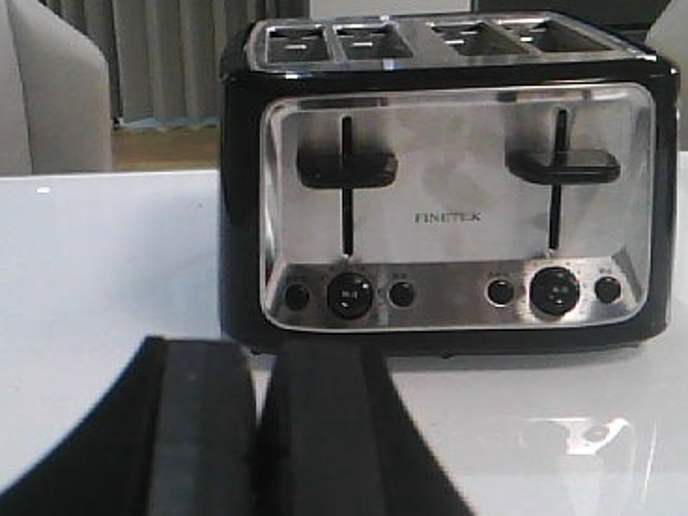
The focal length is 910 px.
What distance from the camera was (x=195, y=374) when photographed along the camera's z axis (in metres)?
0.108

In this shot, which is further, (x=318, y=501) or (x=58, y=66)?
(x=58, y=66)

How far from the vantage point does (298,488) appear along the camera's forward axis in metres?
0.087

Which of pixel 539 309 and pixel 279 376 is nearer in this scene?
pixel 279 376

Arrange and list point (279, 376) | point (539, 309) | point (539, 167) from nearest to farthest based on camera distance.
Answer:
1. point (279, 376)
2. point (539, 167)
3. point (539, 309)

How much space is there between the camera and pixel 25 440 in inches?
18.86

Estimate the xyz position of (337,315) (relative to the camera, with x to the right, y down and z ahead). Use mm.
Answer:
(-4, 32, 529)

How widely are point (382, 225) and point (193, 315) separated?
0.166 m

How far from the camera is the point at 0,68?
1.558 m

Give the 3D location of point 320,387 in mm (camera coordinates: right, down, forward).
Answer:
(-3, 15, 107)

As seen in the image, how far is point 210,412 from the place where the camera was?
0.100 meters

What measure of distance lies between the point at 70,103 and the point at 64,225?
885mm

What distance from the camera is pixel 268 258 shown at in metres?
0.522

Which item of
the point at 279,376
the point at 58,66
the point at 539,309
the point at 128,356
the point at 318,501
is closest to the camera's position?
the point at 318,501

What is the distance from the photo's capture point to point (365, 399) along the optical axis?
0.105 metres

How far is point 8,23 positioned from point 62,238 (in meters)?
0.968

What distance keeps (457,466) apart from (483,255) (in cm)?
12.7

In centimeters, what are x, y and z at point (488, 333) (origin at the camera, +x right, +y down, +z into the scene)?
(8.2, 4.3, 53.6)

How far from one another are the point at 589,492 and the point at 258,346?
0.197m

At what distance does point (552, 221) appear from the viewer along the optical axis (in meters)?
0.524

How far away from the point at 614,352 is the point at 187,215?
389 millimetres

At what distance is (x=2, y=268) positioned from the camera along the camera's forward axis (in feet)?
2.272

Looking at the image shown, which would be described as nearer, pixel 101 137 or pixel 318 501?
pixel 318 501
